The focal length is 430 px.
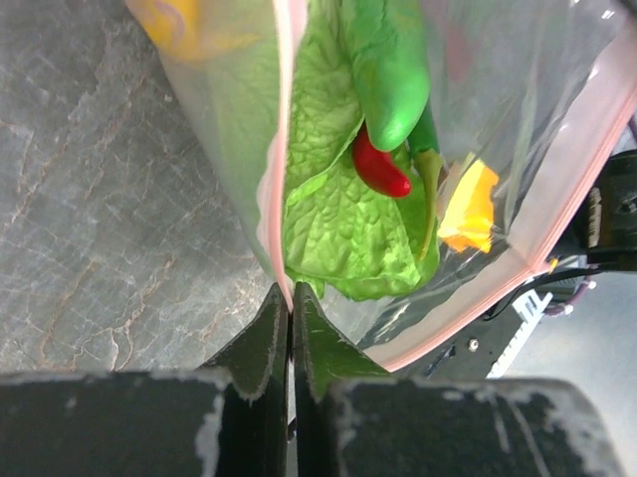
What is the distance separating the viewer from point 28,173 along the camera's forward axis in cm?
23.7

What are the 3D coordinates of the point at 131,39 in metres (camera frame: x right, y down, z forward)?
(-0.119, -0.127, 0.267)

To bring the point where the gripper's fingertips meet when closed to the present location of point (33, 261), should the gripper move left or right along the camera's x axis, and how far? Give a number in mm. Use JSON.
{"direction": "left", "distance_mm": 153}

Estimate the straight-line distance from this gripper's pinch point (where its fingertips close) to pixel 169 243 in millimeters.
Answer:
152

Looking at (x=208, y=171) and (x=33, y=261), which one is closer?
(x=33, y=261)

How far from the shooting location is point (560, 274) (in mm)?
383

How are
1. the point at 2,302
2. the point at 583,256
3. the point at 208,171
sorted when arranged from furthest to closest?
1. the point at 583,256
2. the point at 208,171
3. the point at 2,302

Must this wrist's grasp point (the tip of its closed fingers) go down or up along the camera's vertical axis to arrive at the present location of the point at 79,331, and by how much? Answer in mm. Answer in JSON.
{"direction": "down", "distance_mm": 36}

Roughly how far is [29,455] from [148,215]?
255 mm

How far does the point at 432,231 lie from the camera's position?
17.9cm

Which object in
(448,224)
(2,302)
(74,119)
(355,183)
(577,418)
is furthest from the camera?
(448,224)

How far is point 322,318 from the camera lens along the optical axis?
0.359 feet

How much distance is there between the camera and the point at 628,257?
1.033ft

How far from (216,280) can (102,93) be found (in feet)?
0.45

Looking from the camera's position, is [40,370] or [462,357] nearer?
[40,370]

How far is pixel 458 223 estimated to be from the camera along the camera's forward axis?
13.58 inches

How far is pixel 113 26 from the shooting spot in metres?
0.26

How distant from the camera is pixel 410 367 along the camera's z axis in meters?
0.36

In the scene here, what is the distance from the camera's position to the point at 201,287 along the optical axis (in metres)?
0.28

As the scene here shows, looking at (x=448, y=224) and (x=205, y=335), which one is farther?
(x=448, y=224)

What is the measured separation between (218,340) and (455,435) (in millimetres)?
270

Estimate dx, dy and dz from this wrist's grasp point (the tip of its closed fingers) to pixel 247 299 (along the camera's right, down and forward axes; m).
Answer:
(-0.040, 0.023, 0.147)

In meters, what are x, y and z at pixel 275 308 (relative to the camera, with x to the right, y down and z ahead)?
(-0.012, 0.019, 0.116)

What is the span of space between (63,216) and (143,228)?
4.6cm

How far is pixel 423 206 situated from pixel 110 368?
0.21 metres

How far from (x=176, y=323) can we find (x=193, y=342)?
0.056 feet

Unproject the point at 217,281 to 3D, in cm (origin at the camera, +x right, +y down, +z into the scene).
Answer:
(-6.8, 2.9, 28.6)
